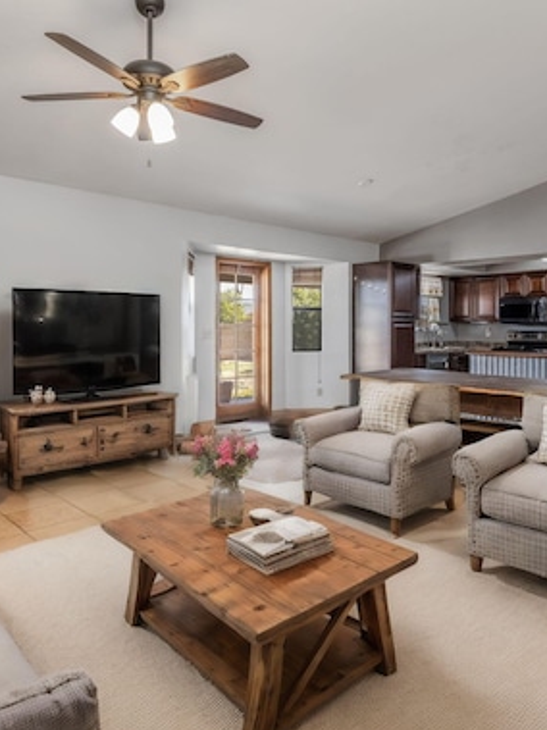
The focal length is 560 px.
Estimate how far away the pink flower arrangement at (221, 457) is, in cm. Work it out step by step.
Endpoints: (191, 451), (259, 451)
True span ≈ 27.9 cm
Apparent span = 259 - 191 = 68 px
Depth = focal length * true span / apparent span = 560 * 27.9 / 68 = 229.8 cm
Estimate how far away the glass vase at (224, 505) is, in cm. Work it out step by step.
Endpoints: (226, 482), (226, 528)
True span ≈ 19.2 cm
Apparent span = 528 - 482 = 46 px
Depth = focal length * true span / apparent span = 560 * 19.2 / 46 = 233.7 cm
